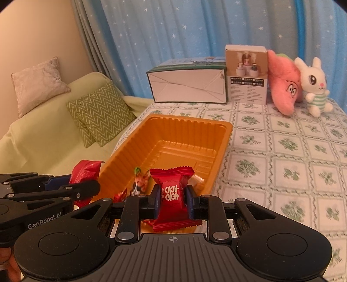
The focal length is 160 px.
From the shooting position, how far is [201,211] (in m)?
0.092

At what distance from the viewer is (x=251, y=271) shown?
0.120ft

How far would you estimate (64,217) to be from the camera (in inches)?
2.39

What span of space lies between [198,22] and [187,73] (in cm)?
42.7

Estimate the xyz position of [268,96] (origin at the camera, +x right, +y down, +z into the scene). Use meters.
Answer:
(0.333, -0.186, 0.474)

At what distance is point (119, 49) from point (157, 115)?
3.265 feet

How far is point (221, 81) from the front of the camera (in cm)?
45.5

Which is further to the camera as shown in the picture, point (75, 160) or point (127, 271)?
point (75, 160)

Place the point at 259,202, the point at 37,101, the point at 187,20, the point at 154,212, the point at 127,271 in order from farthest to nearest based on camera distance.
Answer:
the point at 37,101 > the point at 187,20 > the point at 259,202 > the point at 154,212 > the point at 127,271

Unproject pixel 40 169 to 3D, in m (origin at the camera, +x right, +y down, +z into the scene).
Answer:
(-1.006, 0.144, 0.919)

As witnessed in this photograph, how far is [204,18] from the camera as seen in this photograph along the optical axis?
1.985 feet

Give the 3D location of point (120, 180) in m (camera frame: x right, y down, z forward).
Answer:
(-0.111, 0.063, 0.331)

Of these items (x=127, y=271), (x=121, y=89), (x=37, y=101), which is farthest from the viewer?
(x=121, y=89)

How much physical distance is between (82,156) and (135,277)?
117.0 cm

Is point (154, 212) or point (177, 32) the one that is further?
point (177, 32)

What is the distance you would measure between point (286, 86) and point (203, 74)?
0.273 meters

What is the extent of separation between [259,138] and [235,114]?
0.409ft

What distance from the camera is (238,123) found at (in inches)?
16.37

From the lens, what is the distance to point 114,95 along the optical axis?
1.124 meters

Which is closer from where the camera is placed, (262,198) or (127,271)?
(127,271)

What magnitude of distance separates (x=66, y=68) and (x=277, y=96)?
1.548 m

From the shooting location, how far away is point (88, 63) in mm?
1241

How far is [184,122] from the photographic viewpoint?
0.371 m
